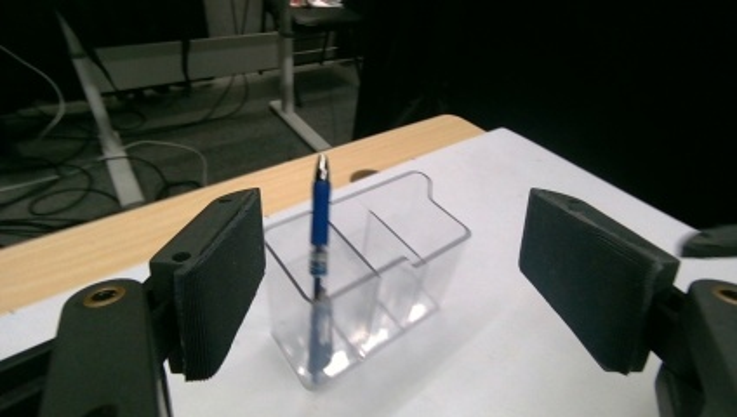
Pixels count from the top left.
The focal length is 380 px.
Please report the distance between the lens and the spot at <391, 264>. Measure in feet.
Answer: 0.7
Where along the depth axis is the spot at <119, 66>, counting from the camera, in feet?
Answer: 4.2
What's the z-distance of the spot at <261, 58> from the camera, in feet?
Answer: 5.1
